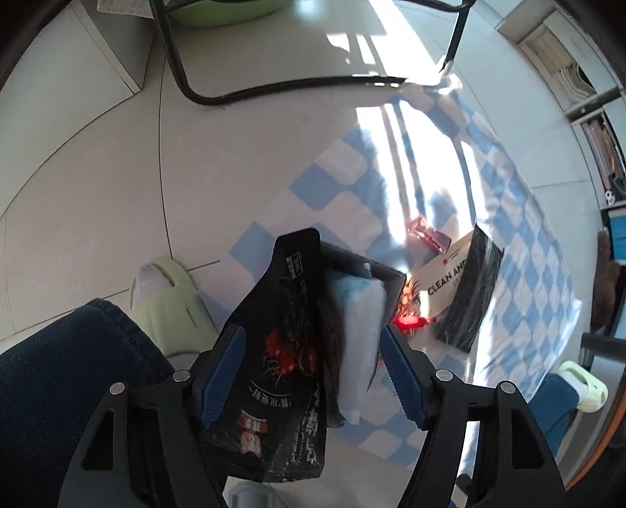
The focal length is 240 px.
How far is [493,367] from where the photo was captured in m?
0.321

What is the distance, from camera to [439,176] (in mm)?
329

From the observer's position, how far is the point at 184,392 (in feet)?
0.223

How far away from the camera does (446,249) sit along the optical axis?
12.57 inches

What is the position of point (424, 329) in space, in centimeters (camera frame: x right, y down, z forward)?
(16.2, 9.4, 31.4)

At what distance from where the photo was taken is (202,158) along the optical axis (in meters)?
0.307

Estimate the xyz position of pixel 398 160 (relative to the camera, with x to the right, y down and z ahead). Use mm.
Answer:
(130, -154, 326)

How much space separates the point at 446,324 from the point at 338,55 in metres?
0.508

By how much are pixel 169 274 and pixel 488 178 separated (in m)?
0.542

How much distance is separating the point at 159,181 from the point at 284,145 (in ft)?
0.642

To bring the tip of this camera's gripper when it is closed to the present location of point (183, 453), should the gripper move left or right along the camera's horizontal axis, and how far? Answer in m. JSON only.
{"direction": "left", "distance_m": 0.033}

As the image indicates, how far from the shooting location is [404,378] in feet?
0.278

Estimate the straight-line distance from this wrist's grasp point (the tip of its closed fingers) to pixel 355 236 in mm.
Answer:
205

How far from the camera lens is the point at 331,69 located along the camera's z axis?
1.084ft

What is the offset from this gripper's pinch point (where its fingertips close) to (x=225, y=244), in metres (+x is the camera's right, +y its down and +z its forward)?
(-0.111, -0.059, 0.173)

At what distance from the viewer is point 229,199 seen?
0.307 metres

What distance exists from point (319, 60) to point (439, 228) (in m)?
0.363

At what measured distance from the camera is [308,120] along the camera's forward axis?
32.1 centimetres

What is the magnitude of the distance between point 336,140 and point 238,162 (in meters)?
0.144

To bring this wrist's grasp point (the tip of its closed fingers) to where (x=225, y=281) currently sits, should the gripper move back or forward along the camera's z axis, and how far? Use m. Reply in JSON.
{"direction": "forward", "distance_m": 0.170}

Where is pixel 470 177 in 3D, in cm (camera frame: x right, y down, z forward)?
(27.1, -14.6, 33.3)

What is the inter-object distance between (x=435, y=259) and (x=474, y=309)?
0.376ft
